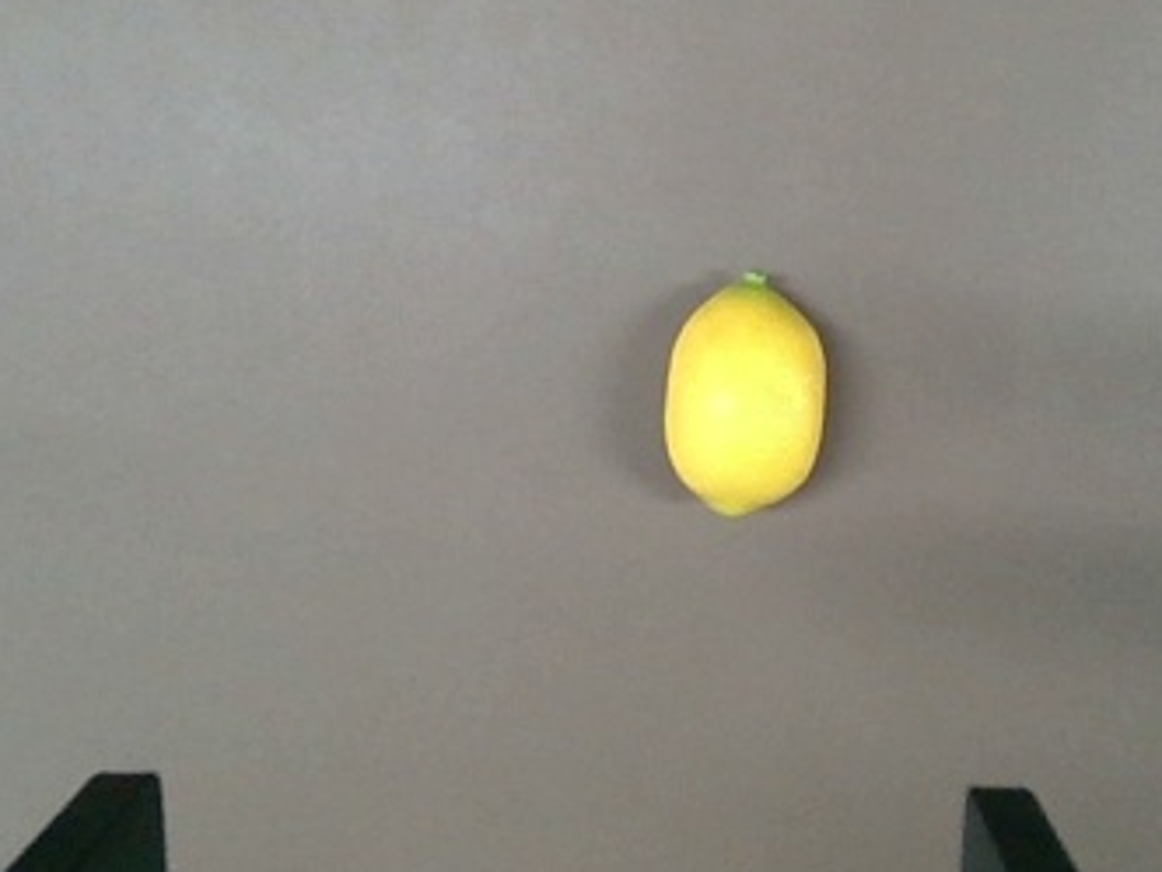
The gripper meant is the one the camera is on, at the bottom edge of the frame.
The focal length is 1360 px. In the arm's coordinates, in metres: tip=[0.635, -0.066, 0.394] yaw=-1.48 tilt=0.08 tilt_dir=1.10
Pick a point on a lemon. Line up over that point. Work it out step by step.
Lemon: at (747, 386)
Where the gripper would land: (685, 460)
Gap right in the image ≈ 0.024 m
Gap up in the image ≈ 0.028 m
Image right, in the arm's axes = (cos(yaw), sin(yaw)) = (cos(-1.48), sin(-1.48)) = (0.091, -0.996)
Image up, in the arm's axes = (-sin(yaw), cos(yaw)) = (0.996, 0.091)
Move = gap right · image right + gap up · image up = 0.024 · (0.091, -0.996) + 0.028 · (0.996, 0.091) = (0.030, -0.021) m
Goal = tip + move = (0.635, -0.066) + (0.030, -0.021) = (0.665, -0.087) m
Distance to move = √(0.030² + (-0.021)²) = 0.037 m
Lined up before moving (within 0.02 m)? 0.037 ≥ 0.02, so no
